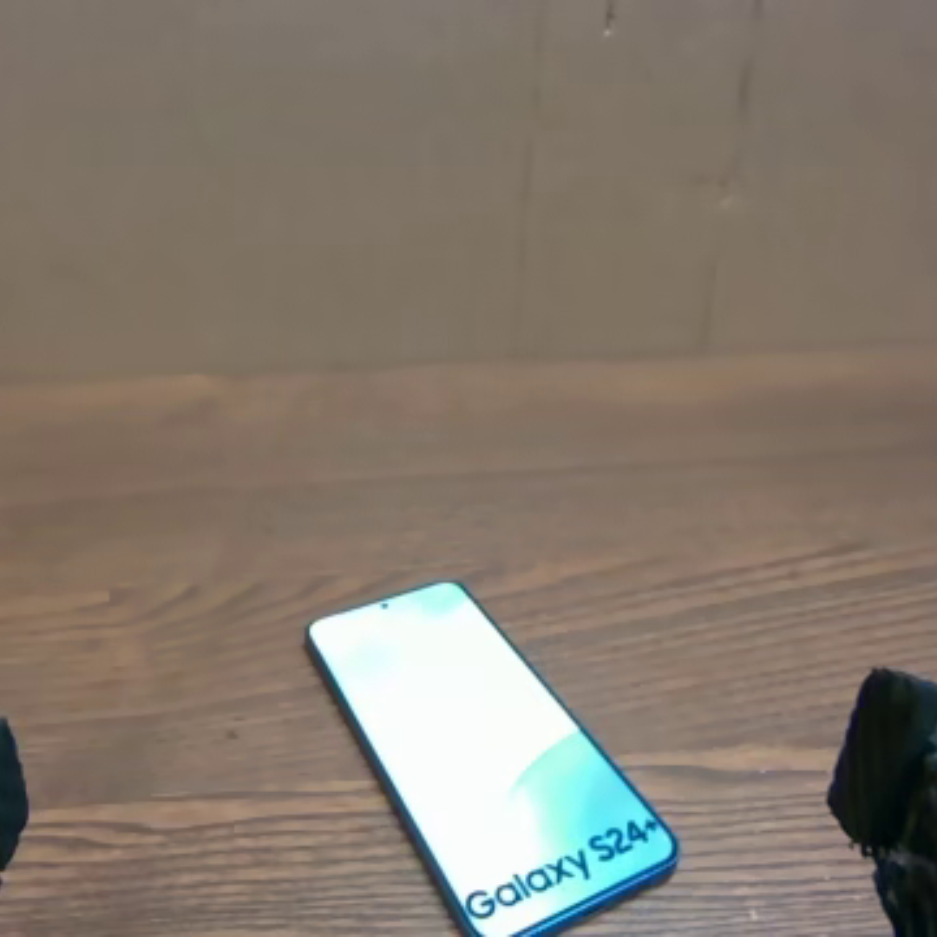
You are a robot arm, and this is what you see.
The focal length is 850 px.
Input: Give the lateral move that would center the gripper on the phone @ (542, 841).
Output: About 4.5 cm to the right.
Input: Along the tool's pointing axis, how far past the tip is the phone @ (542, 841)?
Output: 11.8 cm forward.
